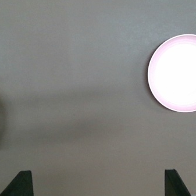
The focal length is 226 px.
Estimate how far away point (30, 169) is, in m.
0.625
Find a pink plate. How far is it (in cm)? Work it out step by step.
Location: (187, 73)
Edge pixels: (186, 34), (186, 112)
Size in pixels = 112 - 34 = 78 px
Real size ≈ 20.0 cm
Distance = focal length · real size / size in pixels = 226 · 20.0 / 78 = 57.9 cm
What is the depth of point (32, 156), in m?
0.620
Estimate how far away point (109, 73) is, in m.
0.592
